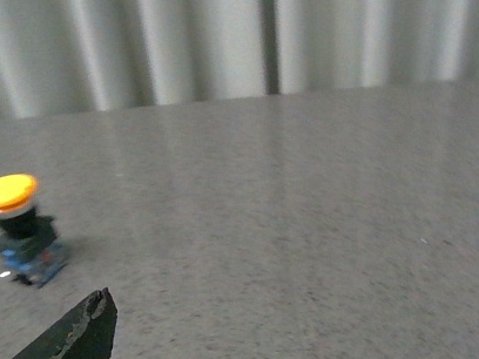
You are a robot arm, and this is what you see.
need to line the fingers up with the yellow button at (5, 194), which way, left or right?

Should be left.

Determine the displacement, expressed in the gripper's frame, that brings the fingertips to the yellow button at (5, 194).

It's 171 millimetres to the left, 82 millimetres down and 190 millimetres forward.

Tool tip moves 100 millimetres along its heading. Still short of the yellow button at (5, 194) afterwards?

Yes.

